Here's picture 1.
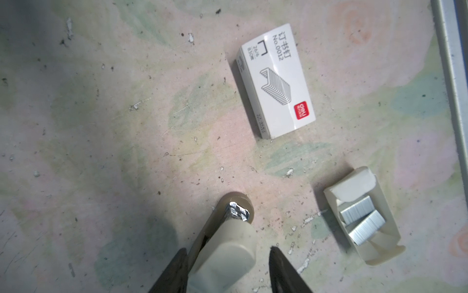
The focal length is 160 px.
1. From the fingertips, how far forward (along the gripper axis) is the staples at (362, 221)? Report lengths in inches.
1.1 inches
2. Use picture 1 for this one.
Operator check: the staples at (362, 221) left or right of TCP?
right
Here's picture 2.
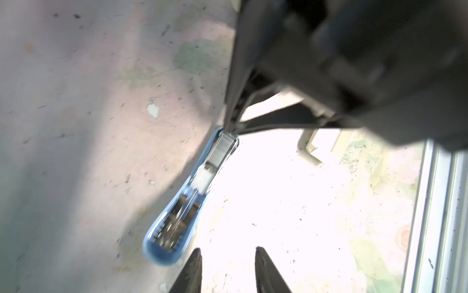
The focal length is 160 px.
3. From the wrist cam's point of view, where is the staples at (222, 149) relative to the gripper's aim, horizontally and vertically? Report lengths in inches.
0.1 inches to the left, then 1.1 inches up
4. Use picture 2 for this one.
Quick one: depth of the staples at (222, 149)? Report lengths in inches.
5.7 inches
